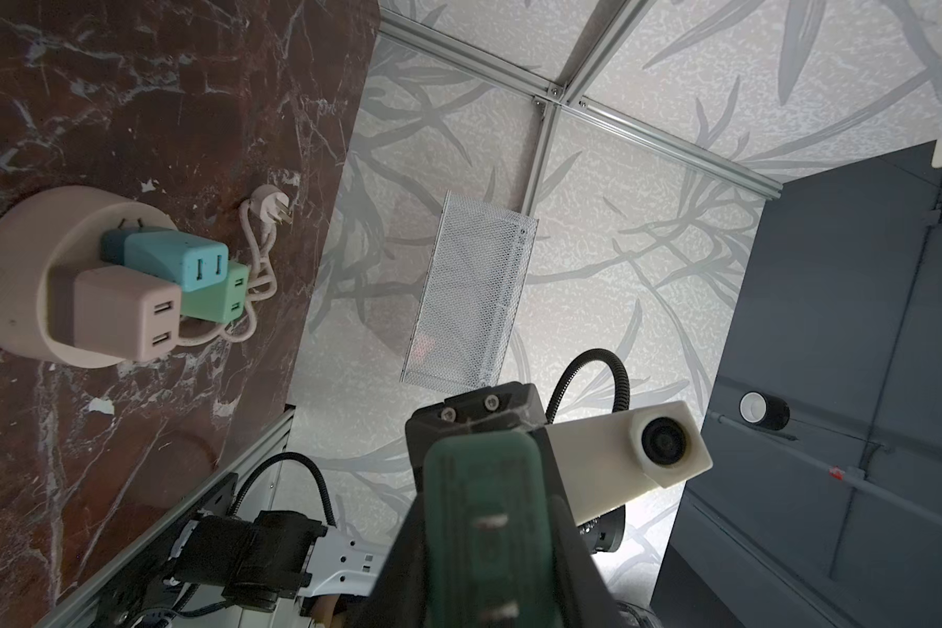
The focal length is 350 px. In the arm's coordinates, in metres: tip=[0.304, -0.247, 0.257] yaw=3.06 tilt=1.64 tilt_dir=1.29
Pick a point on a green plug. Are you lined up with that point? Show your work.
Green plug: pixel (490, 543)
Where the gripper would land if lowered vertically: left of the image
Offset right in the image ≈ 0.017 m
Offset up in the image ≈ 0.012 m
Image right, in the arm's axes = (cos(yaw), sin(yaw)) = (cos(3.06), sin(3.06)) = (-0.997, 0.082)
Image up, in the arm's axes = (-sin(yaw), cos(yaw)) = (-0.082, -0.997)
Move = offset right × image right + offset up × image up = 0.017 × (-0.997, 0.082) + 0.012 × (-0.082, -0.997) = (-0.018, -0.011) m
Goal = tip + move = (0.304, -0.247) + (-0.018, -0.011) = (0.286, -0.258) m
Distance to move = √((-0.018)² + (-0.011)²) = 0.021 m
Lined up (within 0.02 m)? 0.021 ≥ 0.02, so no
